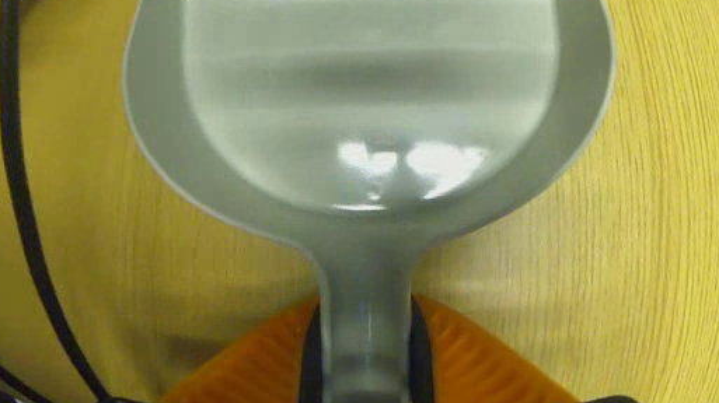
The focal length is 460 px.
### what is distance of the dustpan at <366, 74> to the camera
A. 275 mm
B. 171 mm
B

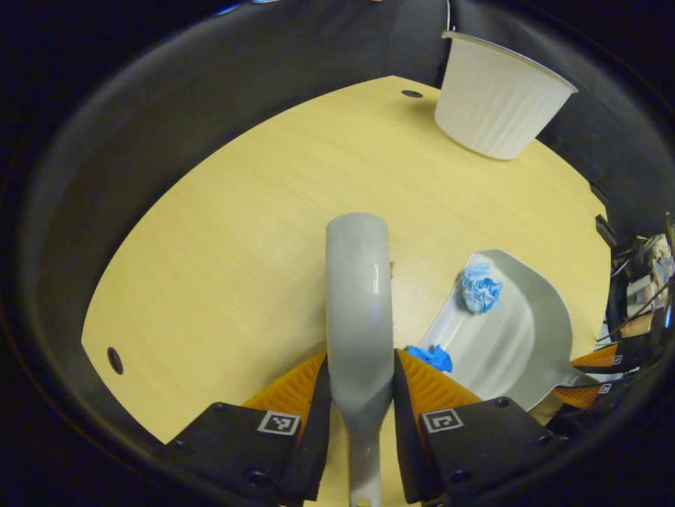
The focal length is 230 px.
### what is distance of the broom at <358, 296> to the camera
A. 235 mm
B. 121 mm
B

